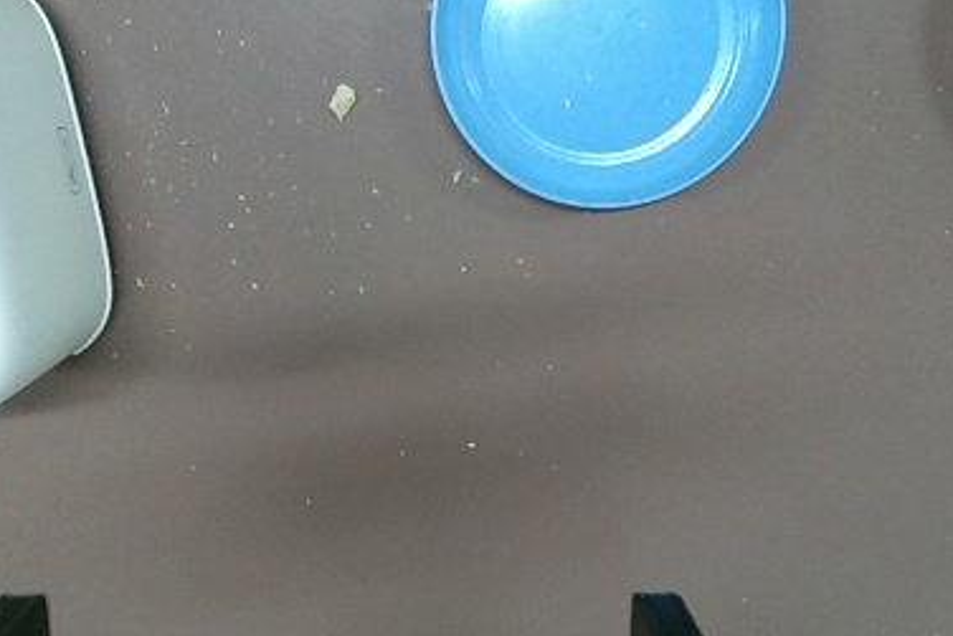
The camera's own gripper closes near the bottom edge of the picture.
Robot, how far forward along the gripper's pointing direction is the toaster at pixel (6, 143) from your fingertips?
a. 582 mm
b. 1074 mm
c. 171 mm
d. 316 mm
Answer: d
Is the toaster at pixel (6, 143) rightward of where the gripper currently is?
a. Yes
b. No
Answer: b
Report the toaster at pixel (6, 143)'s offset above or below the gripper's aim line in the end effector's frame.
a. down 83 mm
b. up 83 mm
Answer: b
